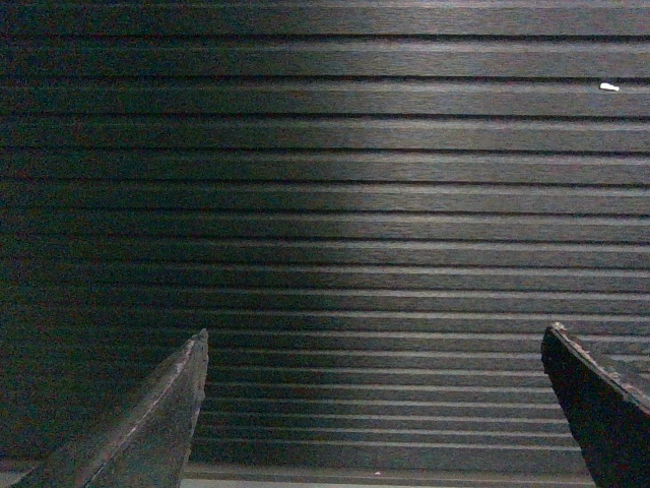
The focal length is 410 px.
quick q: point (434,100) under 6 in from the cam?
No.
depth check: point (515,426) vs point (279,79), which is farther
point (515,426)
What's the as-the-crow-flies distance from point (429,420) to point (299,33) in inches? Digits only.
14.1
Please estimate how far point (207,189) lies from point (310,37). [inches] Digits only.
5.0
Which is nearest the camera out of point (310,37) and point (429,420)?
point (310,37)
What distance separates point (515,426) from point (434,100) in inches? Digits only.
12.6
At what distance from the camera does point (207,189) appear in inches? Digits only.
11.9
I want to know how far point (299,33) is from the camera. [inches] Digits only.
9.6
